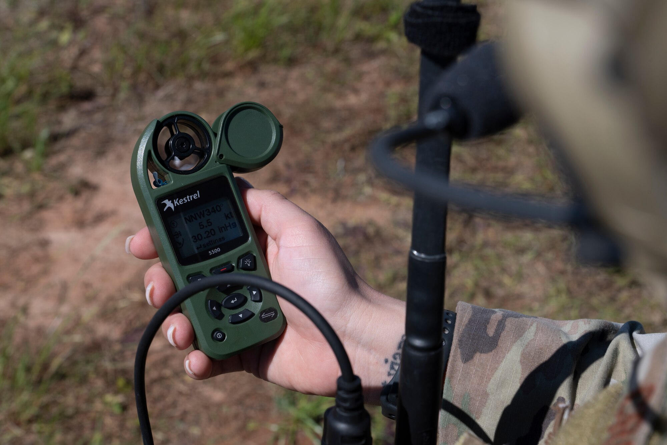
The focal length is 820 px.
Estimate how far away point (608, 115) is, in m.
0.20
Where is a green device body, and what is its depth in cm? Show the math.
Location: (208, 218)
Opposite edges: (192, 114), (232, 355)
Size in the image = sqrt((232 - 192)**2 + (355 - 114)**2) = 244 px
Physical size ~ 12.0 cm
Distance = focal length * physical size / size in the image = 820 * 12.0 / 244 = 40.3 cm
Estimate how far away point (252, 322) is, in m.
0.40
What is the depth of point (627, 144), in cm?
20.4
